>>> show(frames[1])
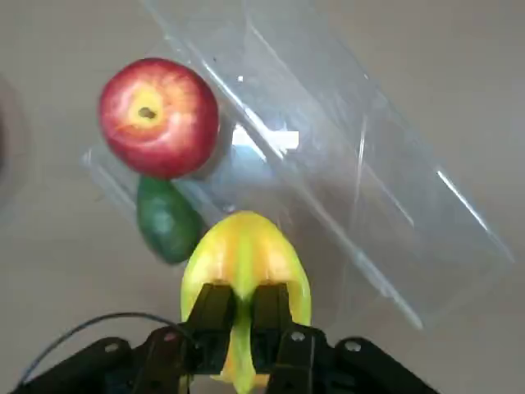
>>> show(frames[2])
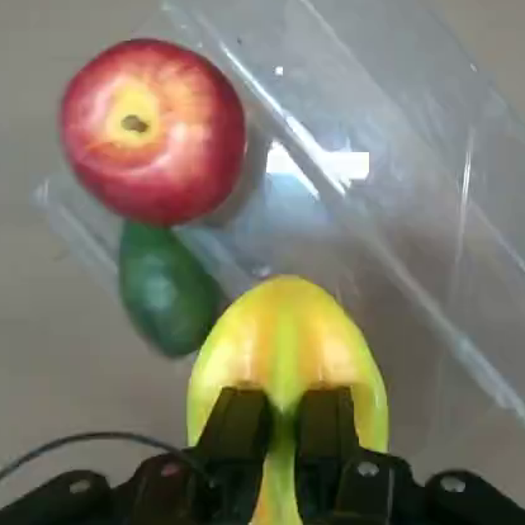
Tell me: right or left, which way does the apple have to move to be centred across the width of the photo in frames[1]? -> right
